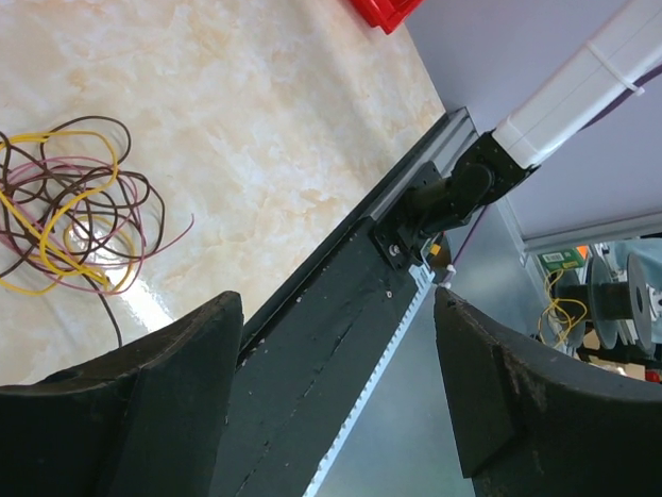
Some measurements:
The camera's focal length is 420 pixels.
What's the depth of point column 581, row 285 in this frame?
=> 857 millimeters.
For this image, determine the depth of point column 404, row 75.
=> 604 millimeters.
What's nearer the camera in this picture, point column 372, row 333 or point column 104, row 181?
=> Point column 104, row 181.
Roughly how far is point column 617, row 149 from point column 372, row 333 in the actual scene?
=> 531 millimeters.
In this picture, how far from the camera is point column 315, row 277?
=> 396 millimeters.
